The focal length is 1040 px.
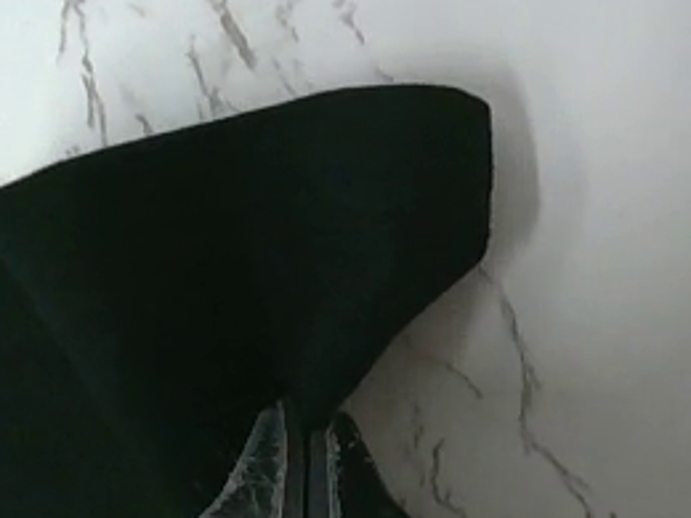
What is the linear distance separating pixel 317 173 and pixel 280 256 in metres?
0.014

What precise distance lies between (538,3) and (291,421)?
0.073 metres

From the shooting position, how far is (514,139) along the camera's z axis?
158mm

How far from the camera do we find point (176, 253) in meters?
0.164

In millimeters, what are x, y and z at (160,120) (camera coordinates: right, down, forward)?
(-32, -23, 177)

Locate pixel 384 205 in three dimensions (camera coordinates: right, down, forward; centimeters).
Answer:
(0.6, -0.8, 15.6)

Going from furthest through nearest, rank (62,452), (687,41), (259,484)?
(62,452) > (687,41) > (259,484)

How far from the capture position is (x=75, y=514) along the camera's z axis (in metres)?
0.174

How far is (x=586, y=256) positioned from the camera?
6.05 inches

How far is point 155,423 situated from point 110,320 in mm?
18

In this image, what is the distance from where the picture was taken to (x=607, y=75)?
6.10 inches

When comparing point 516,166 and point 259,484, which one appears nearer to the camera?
point 259,484

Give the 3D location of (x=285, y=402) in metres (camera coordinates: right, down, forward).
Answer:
(-0.009, 0.021, 0.153)

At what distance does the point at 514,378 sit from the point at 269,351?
0.037 metres

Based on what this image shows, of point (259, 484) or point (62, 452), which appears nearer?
point (259, 484)

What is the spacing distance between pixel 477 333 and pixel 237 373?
0.037 m

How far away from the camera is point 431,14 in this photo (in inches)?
6.46

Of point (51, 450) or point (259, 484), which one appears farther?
point (51, 450)

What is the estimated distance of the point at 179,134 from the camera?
0.550 feet

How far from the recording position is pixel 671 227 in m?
0.150

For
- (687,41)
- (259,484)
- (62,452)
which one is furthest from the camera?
(62,452)

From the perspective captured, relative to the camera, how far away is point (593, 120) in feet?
0.508

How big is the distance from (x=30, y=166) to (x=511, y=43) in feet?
0.284
